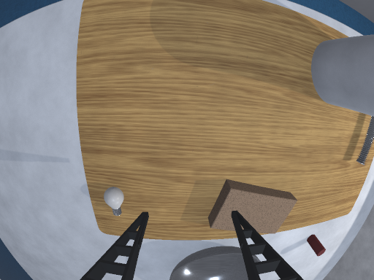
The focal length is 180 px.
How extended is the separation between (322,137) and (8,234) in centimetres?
69.5

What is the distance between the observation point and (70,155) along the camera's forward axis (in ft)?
0.667

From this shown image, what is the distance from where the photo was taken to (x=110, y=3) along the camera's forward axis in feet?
0.493

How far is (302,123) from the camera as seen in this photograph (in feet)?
0.676

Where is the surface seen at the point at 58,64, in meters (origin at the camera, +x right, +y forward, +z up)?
(-0.153, 0.167, 0.090)

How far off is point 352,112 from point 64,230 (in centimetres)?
52.2

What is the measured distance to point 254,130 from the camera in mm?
205

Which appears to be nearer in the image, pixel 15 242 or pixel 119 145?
pixel 119 145

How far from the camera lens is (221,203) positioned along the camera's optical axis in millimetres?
213

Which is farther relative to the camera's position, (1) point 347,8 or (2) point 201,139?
(1) point 347,8

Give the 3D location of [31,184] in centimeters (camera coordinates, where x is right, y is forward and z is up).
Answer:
(-25.3, 21.5, -7.3)

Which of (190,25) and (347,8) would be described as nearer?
(190,25)

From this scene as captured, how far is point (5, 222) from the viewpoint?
24.6 centimetres

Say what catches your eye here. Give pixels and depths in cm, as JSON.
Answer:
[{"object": "bulb", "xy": [114, 199], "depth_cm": 19.8}, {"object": "bolt", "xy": [367, 143], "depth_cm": 20.1}, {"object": "box", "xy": [252, 206], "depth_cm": 21.3}, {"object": "mug", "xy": [346, 73], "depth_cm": 12.8}, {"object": "bowl", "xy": [213, 264], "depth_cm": 27.9}, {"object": "cylinder", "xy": [315, 245], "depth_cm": 25.9}]

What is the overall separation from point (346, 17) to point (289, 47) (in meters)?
1.231

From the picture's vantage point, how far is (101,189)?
0.723 ft

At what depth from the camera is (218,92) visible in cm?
19.0

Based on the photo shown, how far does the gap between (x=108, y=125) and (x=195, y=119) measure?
0.098 meters
